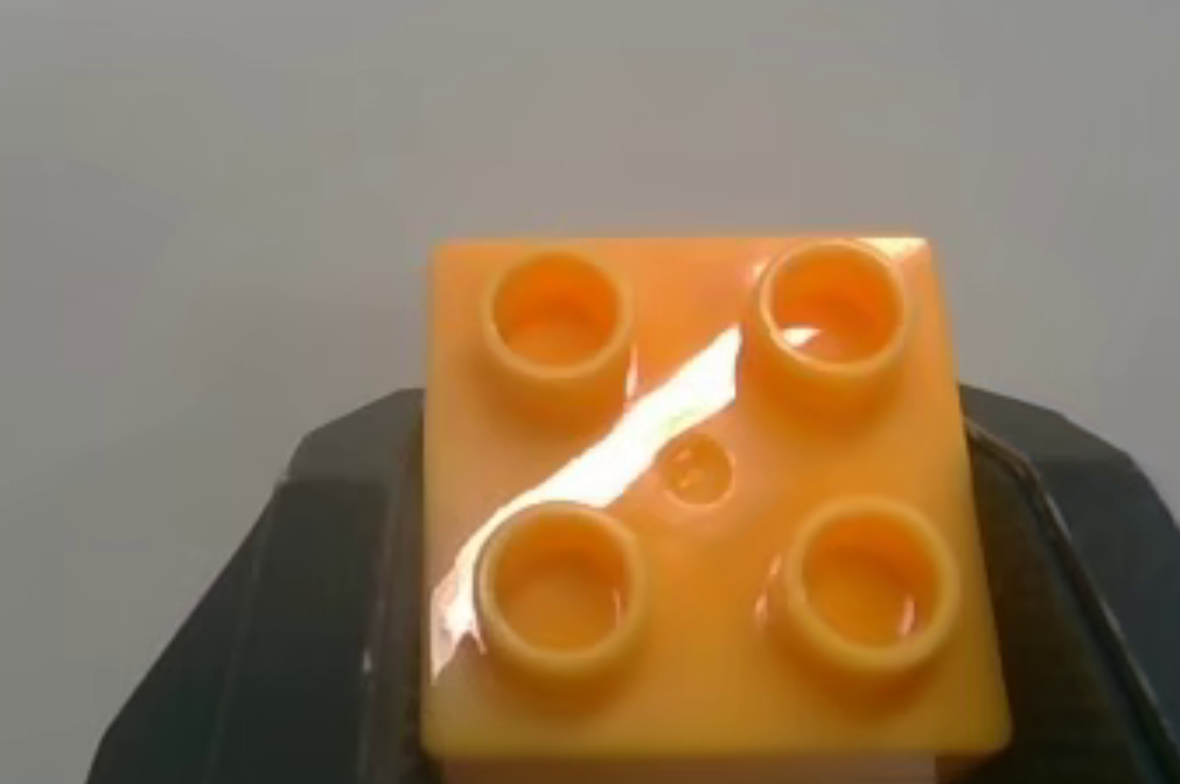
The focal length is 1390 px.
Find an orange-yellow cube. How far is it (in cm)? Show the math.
Position in the image: (709, 621)
Opposite edges: (425, 537), (975, 537)
Size in pixels = 975 − 425 = 550 px
Actual size ≈ 3.2 cm
Depth = focal length × actual size / size in pixels = 1390 × 3.2 / 550 = 8.1 cm
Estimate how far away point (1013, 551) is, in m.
0.076
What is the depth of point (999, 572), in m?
0.077
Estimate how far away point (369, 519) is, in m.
0.077
